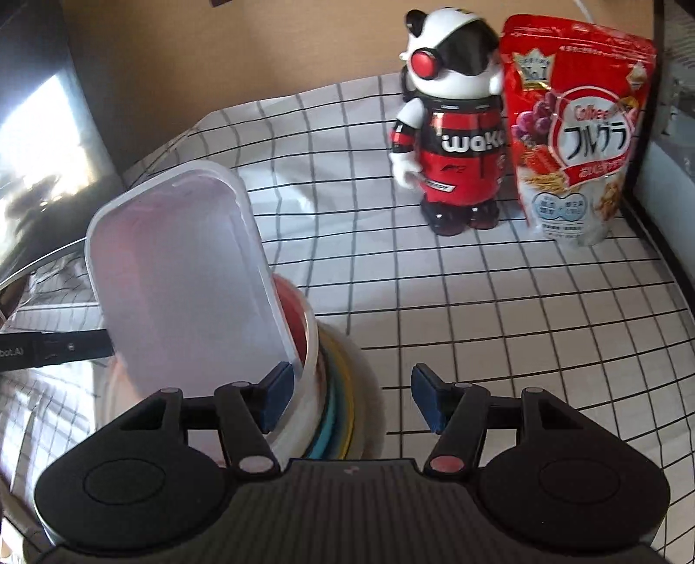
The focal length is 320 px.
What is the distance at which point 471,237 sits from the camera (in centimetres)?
34.3

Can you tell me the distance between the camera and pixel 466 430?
0.067 m

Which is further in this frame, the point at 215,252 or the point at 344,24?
the point at 344,24

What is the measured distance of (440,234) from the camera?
0.353 metres

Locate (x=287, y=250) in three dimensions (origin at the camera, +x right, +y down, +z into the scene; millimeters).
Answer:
(-78, -50, 385)

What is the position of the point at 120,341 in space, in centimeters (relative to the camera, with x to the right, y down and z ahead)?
(-13.3, 2.9, 15.0)

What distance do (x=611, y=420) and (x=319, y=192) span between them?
0.383 metres

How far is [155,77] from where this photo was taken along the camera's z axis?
293 mm

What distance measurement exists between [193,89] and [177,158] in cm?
9.8

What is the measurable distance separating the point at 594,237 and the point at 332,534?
0.388 metres

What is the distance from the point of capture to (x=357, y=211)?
380 mm

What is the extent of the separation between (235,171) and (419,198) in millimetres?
230

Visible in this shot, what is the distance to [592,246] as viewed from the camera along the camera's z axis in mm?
301

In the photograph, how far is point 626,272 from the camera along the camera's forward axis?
0.269m

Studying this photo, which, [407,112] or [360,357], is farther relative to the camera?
[407,112]

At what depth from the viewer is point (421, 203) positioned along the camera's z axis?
36.9cm

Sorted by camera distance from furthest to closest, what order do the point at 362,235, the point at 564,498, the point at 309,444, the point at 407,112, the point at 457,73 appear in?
the point at 362,235, the point at 407,112, the point at 457,73, the point at 309,444, the point at 564,498

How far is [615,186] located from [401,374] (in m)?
0.300

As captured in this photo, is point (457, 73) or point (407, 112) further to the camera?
point (407, 112)

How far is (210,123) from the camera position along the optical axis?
0.337 metres

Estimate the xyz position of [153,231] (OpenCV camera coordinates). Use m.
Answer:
(-0.102, -0.031, 0.143)

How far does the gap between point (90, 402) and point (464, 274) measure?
1.458 ft

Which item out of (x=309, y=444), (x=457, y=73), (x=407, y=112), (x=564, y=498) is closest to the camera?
(x=564, y=498)
